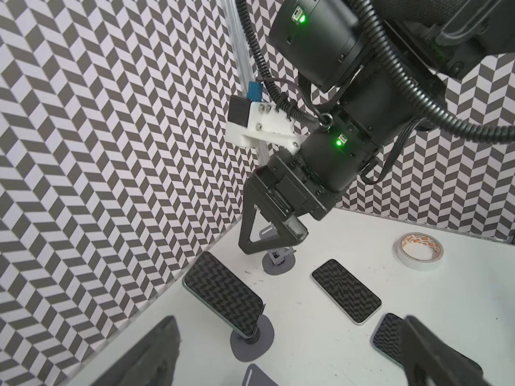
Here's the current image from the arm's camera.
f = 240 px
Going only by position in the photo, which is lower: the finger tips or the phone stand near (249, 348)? the phone stand near (249, 348)
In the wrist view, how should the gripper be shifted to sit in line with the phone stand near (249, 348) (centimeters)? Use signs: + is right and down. (-6.0, 36.0)
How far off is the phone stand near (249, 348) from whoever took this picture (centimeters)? 44.7
